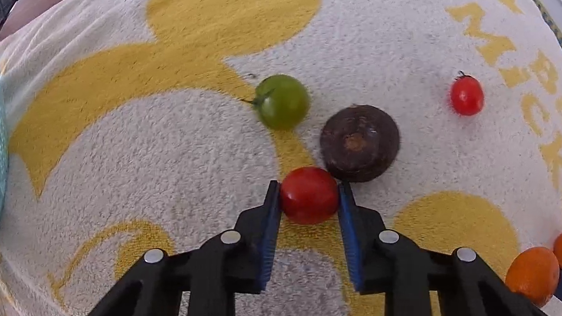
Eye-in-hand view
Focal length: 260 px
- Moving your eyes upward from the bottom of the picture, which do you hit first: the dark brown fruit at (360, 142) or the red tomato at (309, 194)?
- The red tomato.
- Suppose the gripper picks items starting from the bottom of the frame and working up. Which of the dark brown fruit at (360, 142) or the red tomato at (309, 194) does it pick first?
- The red tomato.
